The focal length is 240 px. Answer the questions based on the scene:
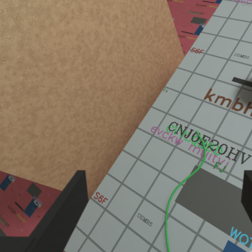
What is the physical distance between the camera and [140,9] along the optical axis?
31.55 inches

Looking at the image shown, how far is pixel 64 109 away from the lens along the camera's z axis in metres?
0.74

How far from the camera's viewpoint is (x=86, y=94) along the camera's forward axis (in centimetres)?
77.7

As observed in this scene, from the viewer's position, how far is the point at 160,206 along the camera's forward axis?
0.36 metres

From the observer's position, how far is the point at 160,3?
33.88 inches

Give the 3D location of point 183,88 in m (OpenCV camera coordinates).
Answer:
(0.107, -0.070, 0.440)

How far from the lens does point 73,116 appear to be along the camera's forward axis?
0.78 meters

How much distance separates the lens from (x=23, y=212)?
1258 millimetres

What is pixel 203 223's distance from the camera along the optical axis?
1.072ft

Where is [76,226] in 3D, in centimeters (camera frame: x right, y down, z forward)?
(-7.8, 16.4, 40.9)

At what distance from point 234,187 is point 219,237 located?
2.80 inches

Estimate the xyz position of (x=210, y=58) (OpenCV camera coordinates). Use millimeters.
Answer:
(161, -128, 443)

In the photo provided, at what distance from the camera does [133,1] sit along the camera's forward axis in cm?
76.8
